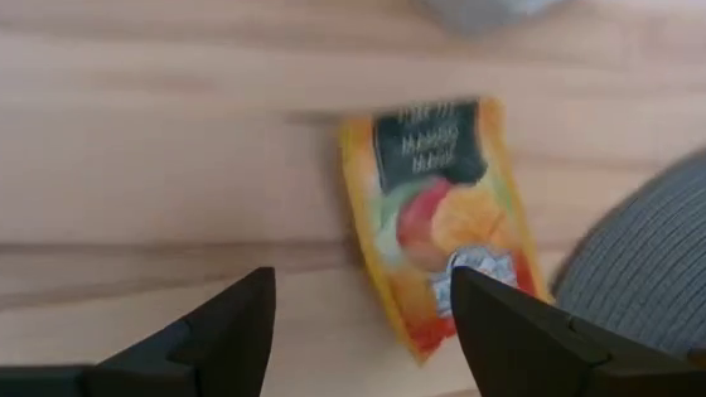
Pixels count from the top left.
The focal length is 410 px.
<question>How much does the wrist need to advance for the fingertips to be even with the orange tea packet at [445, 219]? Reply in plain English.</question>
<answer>Only counting the approach direction, the orange tea packet at [445, 219] is forward of the fingertip plane by 1.2 in.</answer>
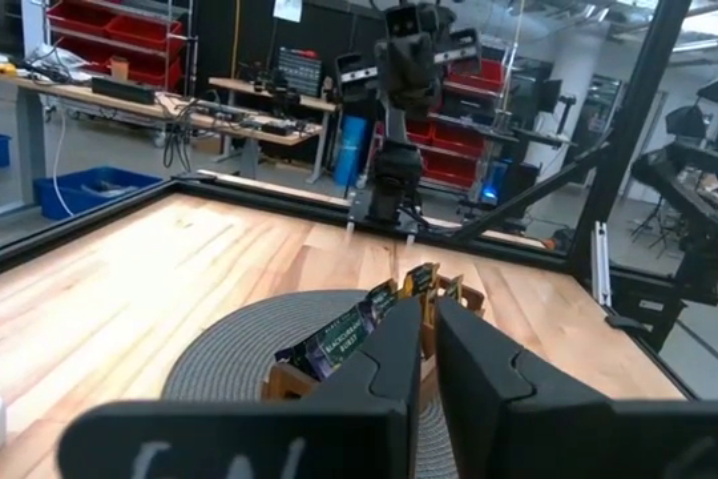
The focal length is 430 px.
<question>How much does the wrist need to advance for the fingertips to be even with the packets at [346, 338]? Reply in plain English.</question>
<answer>Only counting the approach direction, the packets at [346, 338] is forward of the fingertip plane by 6.0 in.</answer>
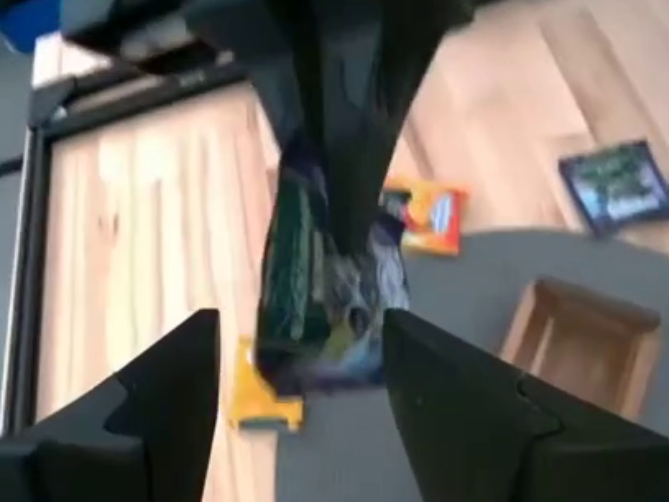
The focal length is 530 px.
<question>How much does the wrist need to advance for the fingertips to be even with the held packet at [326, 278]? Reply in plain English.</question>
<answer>Only counting the approach direction, the held packet at [326, 278] is forward of the fingertip plane by 1.1 in.</answer>
